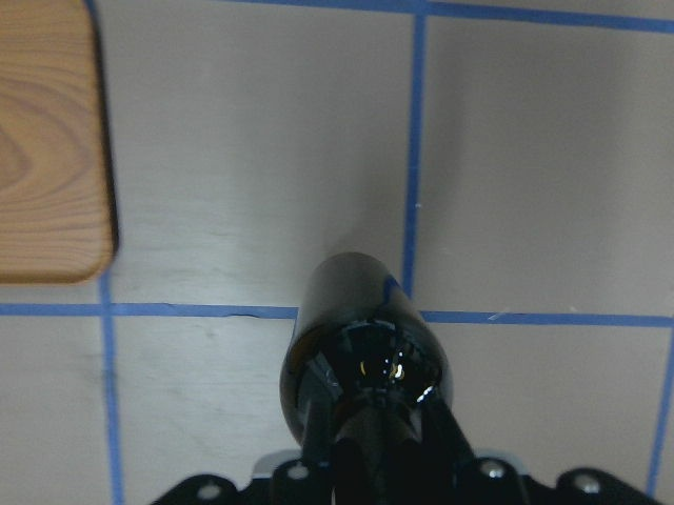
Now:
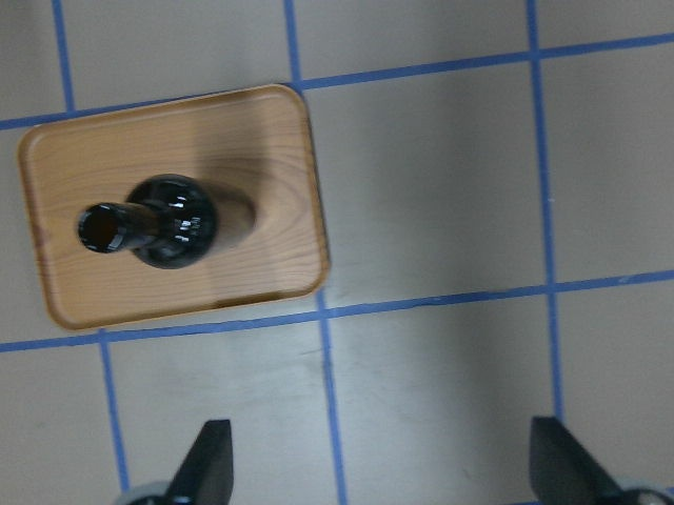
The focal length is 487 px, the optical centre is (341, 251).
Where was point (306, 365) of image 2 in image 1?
[80, 373]
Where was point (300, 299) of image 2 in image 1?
[75, 286]
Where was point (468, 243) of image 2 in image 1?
[310, 242]
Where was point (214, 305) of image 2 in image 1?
out of view
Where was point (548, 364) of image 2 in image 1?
hidden
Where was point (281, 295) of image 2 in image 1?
[46, 277]
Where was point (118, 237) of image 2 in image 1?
out of view
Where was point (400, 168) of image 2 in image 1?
[229, 128]
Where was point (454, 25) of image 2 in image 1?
out of view
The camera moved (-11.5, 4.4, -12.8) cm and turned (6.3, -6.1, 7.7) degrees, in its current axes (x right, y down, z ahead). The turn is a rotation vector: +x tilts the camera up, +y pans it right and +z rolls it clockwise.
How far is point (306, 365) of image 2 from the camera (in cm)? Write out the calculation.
Match in image 1: (80, 373)
Lens distortion: small
Without the rotation = (80, 373) rotated by (-6.3, 6.1, -7.7) degrees = (157, 455)
Disparity in x = 157 − 306 = -149 px
Pixels from centre = 157 − 341 = -184 px
Depth = (focal length × move right − pixels from centre × move ahead) ÷ disparity = (487 × (-11.5) − (-184) × (-12.8)) ÷ (-149) = (-5600.5 − 2355.2) ÷ (-149) = -7955.7 ÷ (-149) = 53.4 cm
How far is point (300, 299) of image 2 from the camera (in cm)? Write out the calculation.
Match in image 1: (75, 286)
Lens distortion: small
Without the rotation = (75, 286) rotated by (-6.3, 6.1, -7.7) degrees = (145, 368)
Disparity in x = 145 − 300 = -155 px
Pixels from centre = 145 − 341 = -196 px
Depth = (focal length × move right − pixels from centre × move ahead) ÷ disparity = (487 × (-11.5) − (-196) × (-12.8)) ÷ (-155) = (-5600.5 − 2508.8) ÷ (-155) = -8109.3 ÷ (-155) = 52.3 cm
